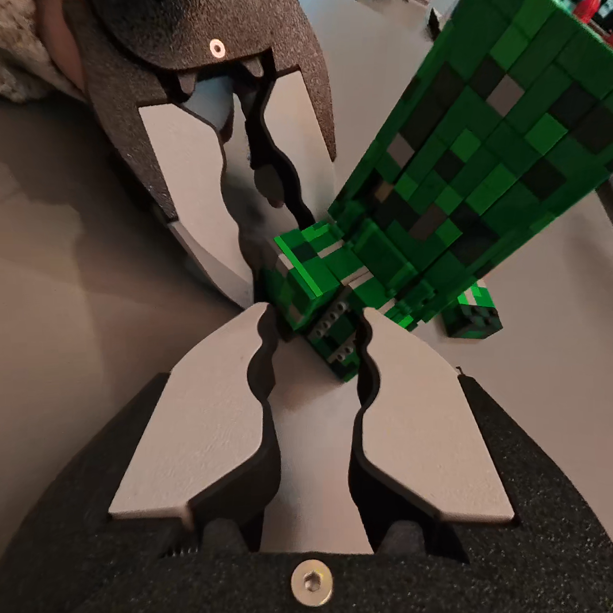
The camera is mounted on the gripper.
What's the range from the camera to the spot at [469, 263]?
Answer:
13.2 cm from the camera.
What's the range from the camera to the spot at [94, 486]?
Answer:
6.4 cm from the camera.
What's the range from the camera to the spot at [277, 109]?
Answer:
16.4 cm from the camera.
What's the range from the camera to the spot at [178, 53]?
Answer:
13.9 cm from the camera.
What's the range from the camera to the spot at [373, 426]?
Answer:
7.6 cm from the camera.
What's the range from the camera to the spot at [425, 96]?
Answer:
11.9 cm from the camera.
